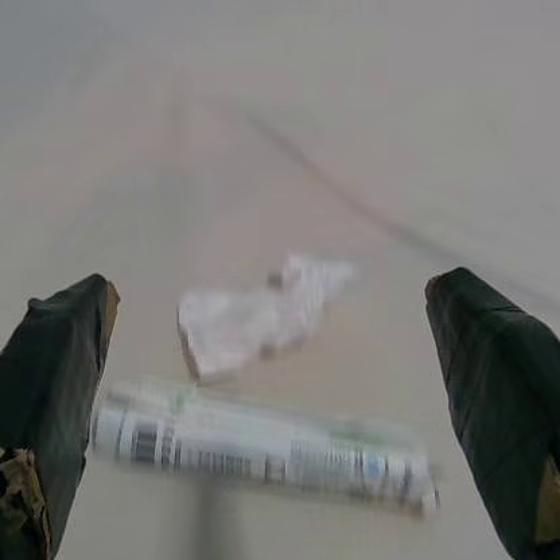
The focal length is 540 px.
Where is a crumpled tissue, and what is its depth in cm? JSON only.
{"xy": [260, 319], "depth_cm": 27.9}
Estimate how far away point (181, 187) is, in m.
0.362
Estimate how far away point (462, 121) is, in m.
0.446
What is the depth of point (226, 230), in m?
0.332
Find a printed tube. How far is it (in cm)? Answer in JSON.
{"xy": [256, 446], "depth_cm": 22.5}
